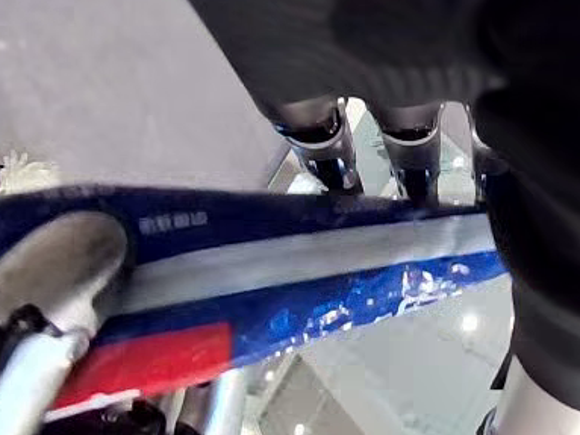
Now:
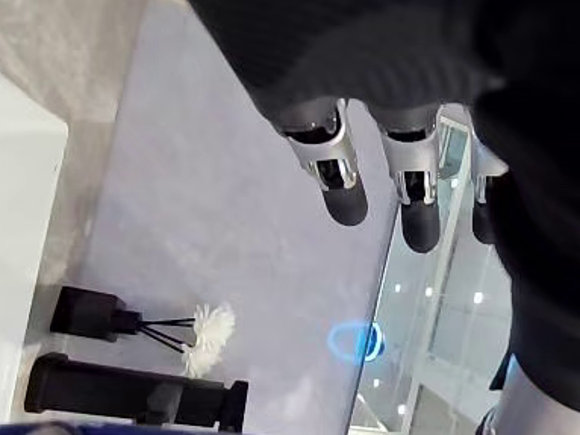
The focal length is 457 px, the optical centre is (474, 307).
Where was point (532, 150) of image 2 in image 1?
on the gripper
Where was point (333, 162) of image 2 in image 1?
on the gripper
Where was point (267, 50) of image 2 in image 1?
on the gripper
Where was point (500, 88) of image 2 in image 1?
on the gripper
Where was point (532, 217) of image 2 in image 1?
on the gripper
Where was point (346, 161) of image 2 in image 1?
on the gripper
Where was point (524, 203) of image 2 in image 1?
on the gripper
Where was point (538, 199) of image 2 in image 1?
on the gripper
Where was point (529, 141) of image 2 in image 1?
on the gripper
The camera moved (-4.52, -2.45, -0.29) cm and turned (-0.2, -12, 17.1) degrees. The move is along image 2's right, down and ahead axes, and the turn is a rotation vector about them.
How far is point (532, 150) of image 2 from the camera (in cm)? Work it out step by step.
Same point in image 1: it moves with the camera, so can't triangulate
Depth by eye: about 6.9 cm
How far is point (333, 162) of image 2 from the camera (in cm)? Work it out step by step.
Same point in image 1: it moves with the camera, so can't triangulate
Depth by eye: about 15.7 cm
